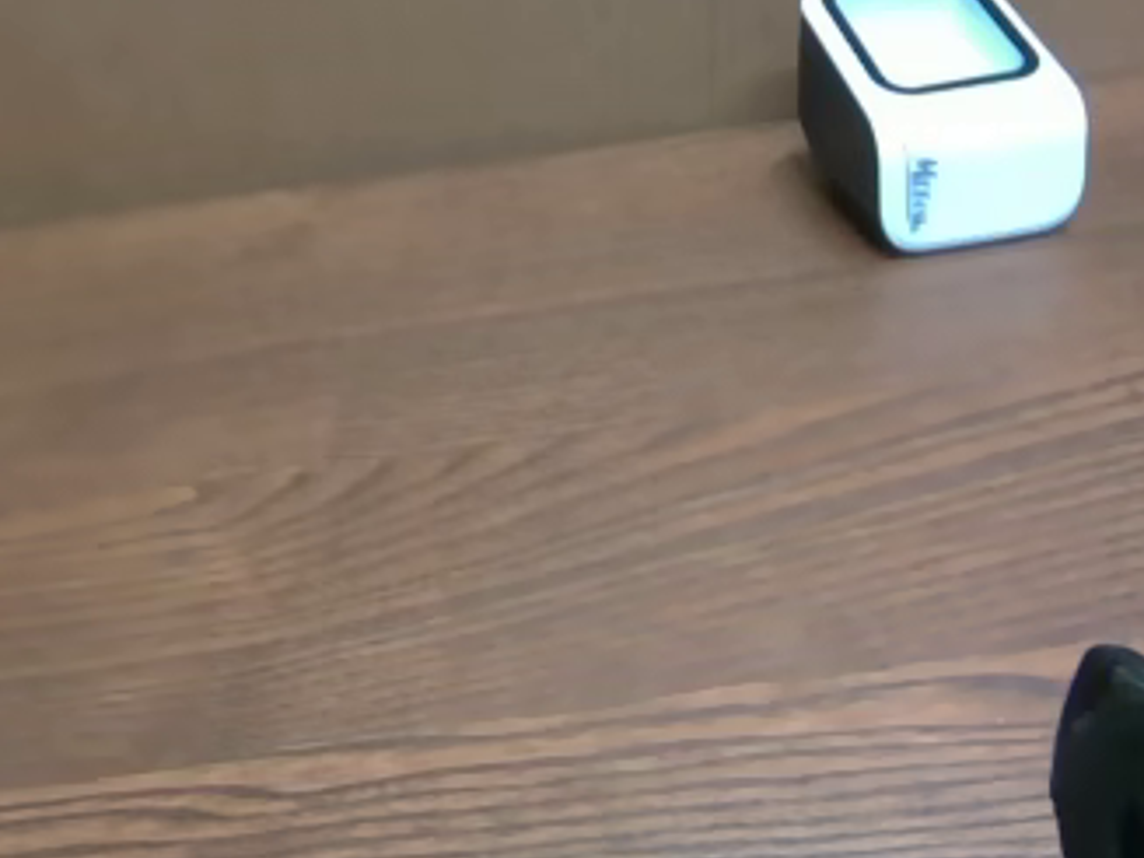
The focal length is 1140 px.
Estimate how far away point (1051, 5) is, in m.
0.610
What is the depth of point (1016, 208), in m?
0.478
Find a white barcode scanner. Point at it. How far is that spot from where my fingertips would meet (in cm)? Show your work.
Where the fingertips would meet: pixel (428, 712), depth ≈ 9.5 cm
White barcode scanner: pixel (942, 106), depth ≈ 46.6 cm
Forward = object depth - fingertip depth = 46.6 - 9.5 = 37.1 cm
Right of the fingertips ≈ 20.8 cm
Down from the fingertips ≈ -11.7 cm
Distance = sqrt(forward^2 + right^2 + down^2) = sqrt(37.1^2 + 20.8^2 + (-11.7)^2) = 44.1 cm
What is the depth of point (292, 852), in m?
0.276
